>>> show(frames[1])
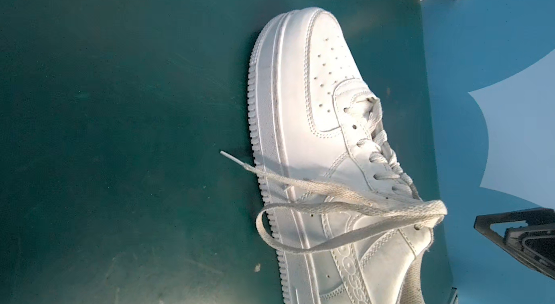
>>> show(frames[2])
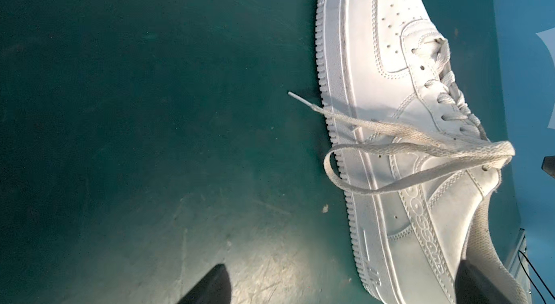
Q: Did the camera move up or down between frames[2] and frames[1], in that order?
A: up
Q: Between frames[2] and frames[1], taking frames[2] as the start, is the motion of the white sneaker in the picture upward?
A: no
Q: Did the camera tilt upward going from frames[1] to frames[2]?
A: no
